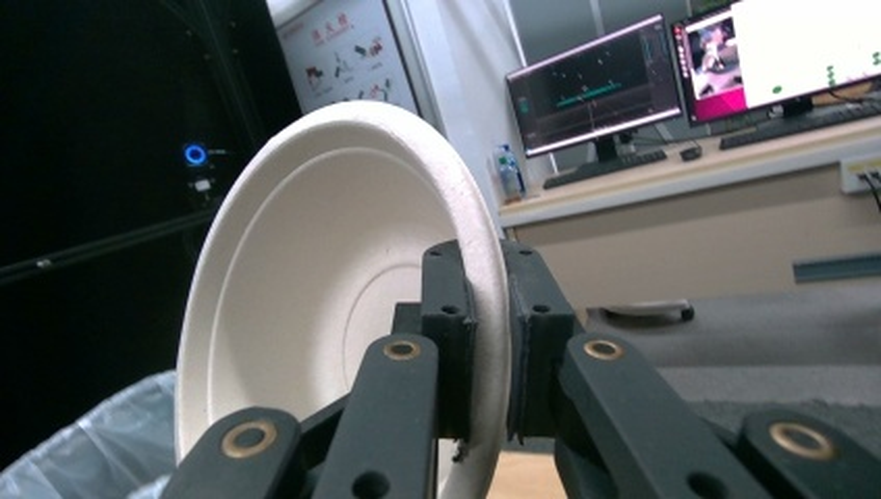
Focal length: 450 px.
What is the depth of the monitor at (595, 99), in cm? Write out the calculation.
Physical span ~ 59.4 cm
Edges: (520, 130), (674, 69)
Span in the image = sqrt((674 - 520)**2 + (130 - 69)**2) = 166 px
Distance = focal length * physical span / span in the image = 450 * 59.4 / 166 = 161.0 cm
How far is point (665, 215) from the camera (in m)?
1.377
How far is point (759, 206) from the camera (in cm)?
125.6
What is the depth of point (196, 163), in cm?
151.1
